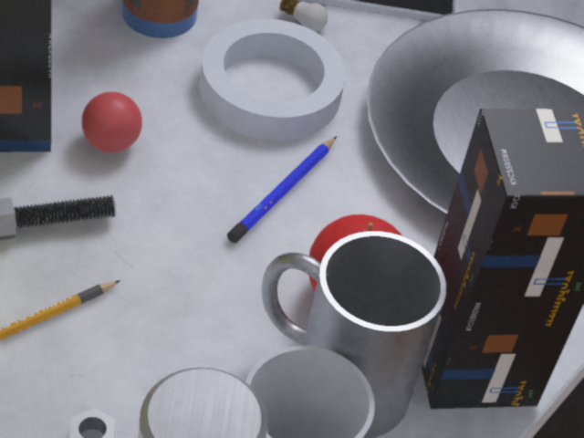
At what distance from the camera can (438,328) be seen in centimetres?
87.1

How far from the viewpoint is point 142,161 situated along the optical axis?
100.1 centimetres

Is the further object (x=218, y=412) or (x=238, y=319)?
(x=238, y=319)

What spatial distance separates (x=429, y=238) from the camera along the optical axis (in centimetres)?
98.8

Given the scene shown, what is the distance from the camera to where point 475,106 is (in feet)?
3.542

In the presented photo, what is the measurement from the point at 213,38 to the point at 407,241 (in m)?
0.301

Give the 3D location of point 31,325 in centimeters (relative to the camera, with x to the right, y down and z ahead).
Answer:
(-16.4, 6.7, 88.9)

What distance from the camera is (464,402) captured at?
2.916ft

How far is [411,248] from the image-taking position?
833 millimetres

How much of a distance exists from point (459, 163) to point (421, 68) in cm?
9.5

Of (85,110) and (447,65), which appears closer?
(85,110)

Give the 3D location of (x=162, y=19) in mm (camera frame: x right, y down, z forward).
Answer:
(-98, -152, 1077)

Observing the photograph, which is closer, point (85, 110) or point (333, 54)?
point (85, 110)

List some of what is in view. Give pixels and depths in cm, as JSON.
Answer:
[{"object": "bulb", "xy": [306, 13], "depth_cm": 110.5}, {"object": "mug", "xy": [371, 295], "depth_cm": 87.5}]

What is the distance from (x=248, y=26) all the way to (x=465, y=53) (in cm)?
17.4

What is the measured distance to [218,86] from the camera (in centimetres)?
102.8

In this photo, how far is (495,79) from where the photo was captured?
1.103 metres

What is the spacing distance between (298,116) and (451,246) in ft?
0.712
